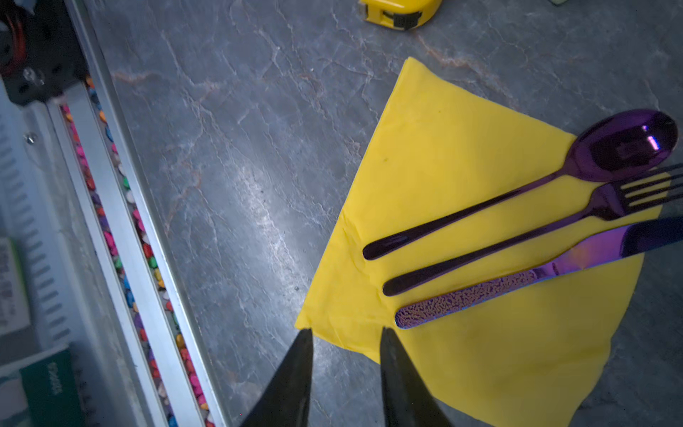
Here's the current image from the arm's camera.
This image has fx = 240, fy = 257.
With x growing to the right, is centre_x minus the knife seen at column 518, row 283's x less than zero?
yes
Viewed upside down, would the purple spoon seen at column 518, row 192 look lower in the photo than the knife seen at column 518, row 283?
yes
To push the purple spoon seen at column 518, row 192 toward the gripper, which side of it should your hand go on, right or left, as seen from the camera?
right
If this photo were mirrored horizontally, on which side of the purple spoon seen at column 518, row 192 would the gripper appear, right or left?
right
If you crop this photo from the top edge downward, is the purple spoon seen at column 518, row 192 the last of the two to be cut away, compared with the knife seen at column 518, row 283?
no
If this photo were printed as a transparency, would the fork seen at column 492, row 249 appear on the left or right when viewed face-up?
right
